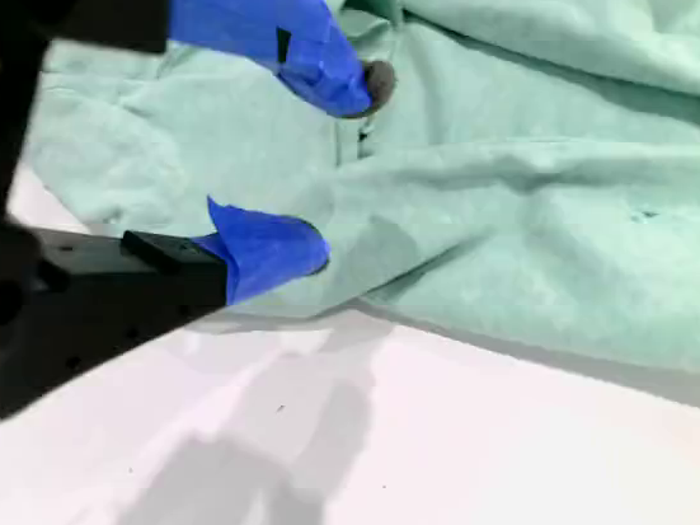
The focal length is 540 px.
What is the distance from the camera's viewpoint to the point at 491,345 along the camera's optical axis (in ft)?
0.547

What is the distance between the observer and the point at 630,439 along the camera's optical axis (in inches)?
5.66

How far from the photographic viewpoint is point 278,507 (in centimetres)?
17.1

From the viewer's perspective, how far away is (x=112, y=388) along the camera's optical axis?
211 millimetres

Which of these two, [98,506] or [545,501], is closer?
[545,501]

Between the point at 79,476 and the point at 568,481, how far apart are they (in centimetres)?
16.2

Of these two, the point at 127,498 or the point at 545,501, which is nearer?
the point at 545,501

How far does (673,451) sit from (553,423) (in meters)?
0.029

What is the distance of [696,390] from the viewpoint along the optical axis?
0.468 ft

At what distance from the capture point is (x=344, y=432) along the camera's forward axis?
6.81 inches

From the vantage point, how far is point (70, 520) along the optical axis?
0.640ft

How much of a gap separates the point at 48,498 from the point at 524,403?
0.544ft

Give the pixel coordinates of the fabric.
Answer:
(550,201)

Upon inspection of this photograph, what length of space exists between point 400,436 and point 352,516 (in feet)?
0.091

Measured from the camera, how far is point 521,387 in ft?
0.520

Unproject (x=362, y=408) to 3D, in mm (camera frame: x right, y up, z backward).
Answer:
(4, -51, -174)

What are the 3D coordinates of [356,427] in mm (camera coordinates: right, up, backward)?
(2, -57, -172)

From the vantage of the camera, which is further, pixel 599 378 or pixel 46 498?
pixel 46 498
